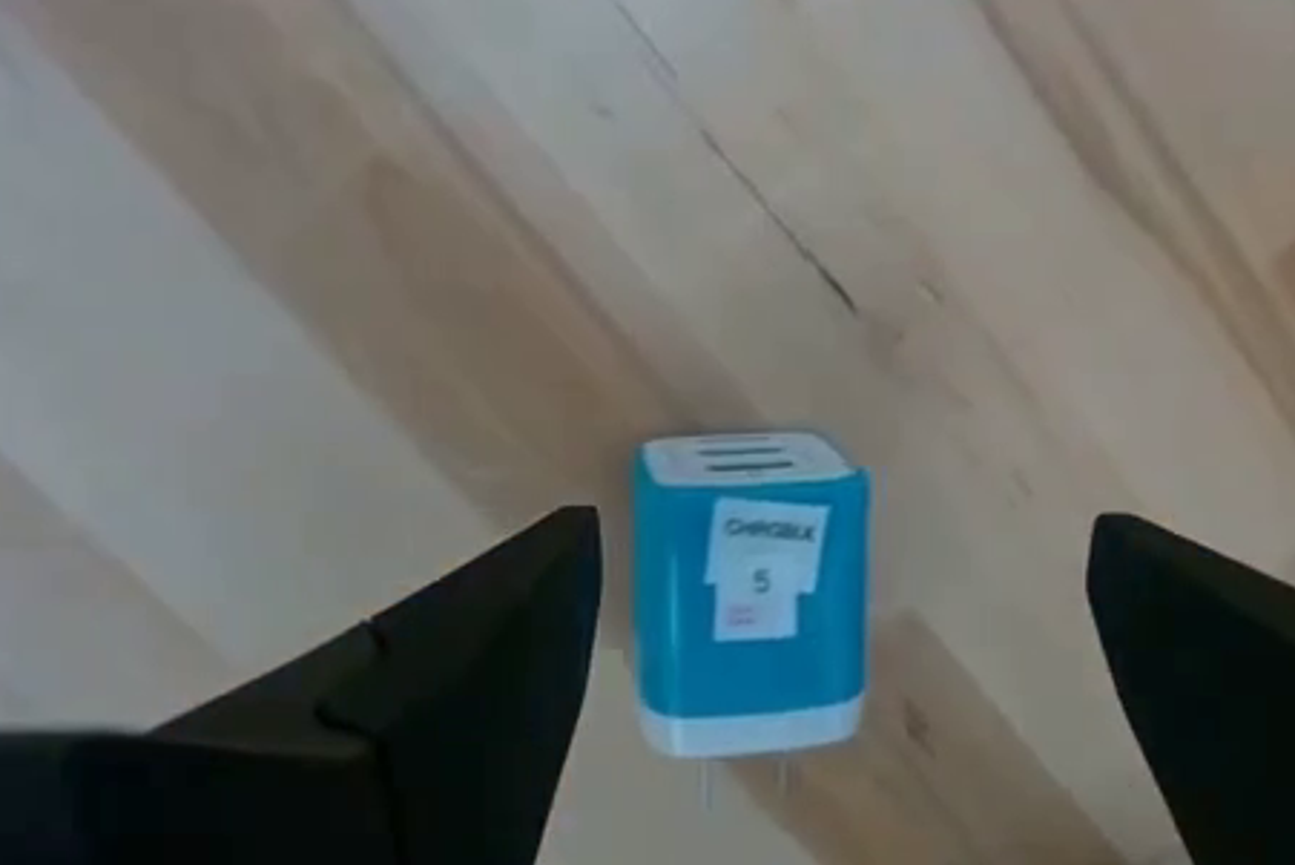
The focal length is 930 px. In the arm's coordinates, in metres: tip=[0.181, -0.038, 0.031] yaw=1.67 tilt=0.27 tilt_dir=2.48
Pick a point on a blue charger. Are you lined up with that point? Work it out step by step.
Blue charger: pixel (745, 584)
Spot straight below the gripper: (821, 509)
Error right in the picture ~ -0.010 m
Error up in the picture ~ -0.010 m
Picture right, in the arm's axes = (cos(yaw), sin(yaw)) = (cos(1.67), sin(1.67)) = (-0.099, 0.995)
Picture up, in the arm's axes = (-sin(yaw), cos(yaw)) = (-0.995, -0.099)
Move = error right * picture right + error up * picture up = -0.010 * (-0.099, 0.995) + (-0.010) * (-0.995, -0.099) = (0.011, -0.009) m
Target = tip + move = (0.181, -0.038) + (0.011, -0.009) = (0.192, -0.047) m
Length of the move = sqrt(0.011**2 + (-0.009)**2) = 0.014 m
Lined up (within 0.02 m)? 0.014 < 0.02, so yes
